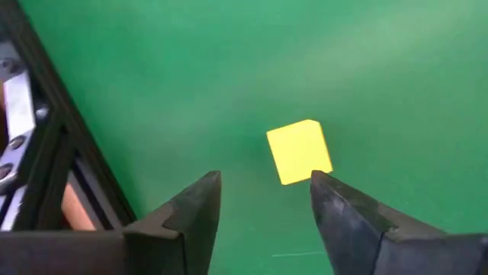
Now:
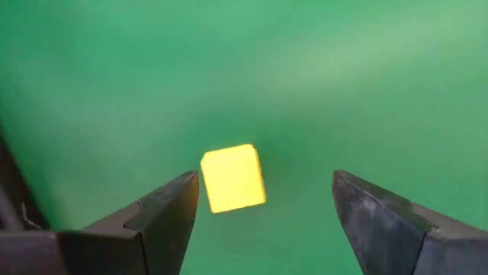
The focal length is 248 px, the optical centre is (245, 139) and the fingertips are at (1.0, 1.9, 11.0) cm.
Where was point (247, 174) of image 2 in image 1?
[313, 145]
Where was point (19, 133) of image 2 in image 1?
[103, 134]
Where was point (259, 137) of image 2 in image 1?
[314, 114]
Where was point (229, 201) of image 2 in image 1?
[297, 173]
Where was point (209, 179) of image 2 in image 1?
[277, 154]
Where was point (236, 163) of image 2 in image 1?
[301, 137]
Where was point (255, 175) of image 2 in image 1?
[321, 146]
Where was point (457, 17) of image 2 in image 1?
out of view
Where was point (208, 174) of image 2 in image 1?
[275, 150]
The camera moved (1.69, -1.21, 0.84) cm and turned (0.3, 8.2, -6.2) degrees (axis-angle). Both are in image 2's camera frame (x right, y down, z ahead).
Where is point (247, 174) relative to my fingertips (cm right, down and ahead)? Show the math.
Same point in image 1: (313, 145)
Lens distortion: small
Without the rotation = (313, 145) rotated by (-0.3, -8.2, 6.2) degrees = (275, 151)
Parallax in x = 275 − 247 = 28 px
Pixels from centre = 275 − 245 = 30 px
Depth = (focal length × move right − pixels from centre × move ahead) ÷ parallax = (248 × 1.69 − 30 × 0.84) ÷ 28 = (419.12 − 25.2) ÷ 28 = 393.92 ÷ 28 = 14.1 cm
Right of the camera = (x − centre x) × depth ÷ focal length = (247 − 245) × 14.1 ÷ 248 = 0.1 cm
Down from the camera = (y − centre y) × depth ÷ focal length = (174 − 139) × 14.1 ÷ 248 = 2.0 cm
From the fingertips = (right, down, depth) − fingertips = (0.1, 2.0, 14.1) − (1.0, 1.9, 11.0) = (-0.9, 0.1, 3.1) cm
Is that point where the fingertips would close? no
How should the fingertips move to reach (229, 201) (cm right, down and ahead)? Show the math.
Same point in image 1: (297, 173)
Lens distortion: small
Without the rotation = (297, 173) rotated by (-0.3, -8.2, 6.2) degrees = (257, 177)
Parallax in x = 257 − 229 = 28 px
Pixels from centre = 257 − 245 = 12 px
Depth = (focal length × move right − pixels from centre × move ahead) ÷ parallax = (248 × 1.69 − 12 × 0.84) ÷ 28 = (419.12 − 10.08) ÷ 28 = 409.04 ÷ 28 = 14.6 cm
Right of the camera = (x − centre x) × depth ÷ focal length = (229 − 245) × 14.6 ÷ 248 = -0.9 cm
Down from the camera = (y − centre y) × depth ÷ focal length = (201 − 139) × 14.6 ÷ 248 = 3.6 cm
From the fingertips = (right, down, depth) − fingertips = (-0.9, 3.6, 14.6) − (1.0, 1.9, 11.0) = (-1.9, 1.7, 3.6) cm
Is that point where the fingertips would close? no
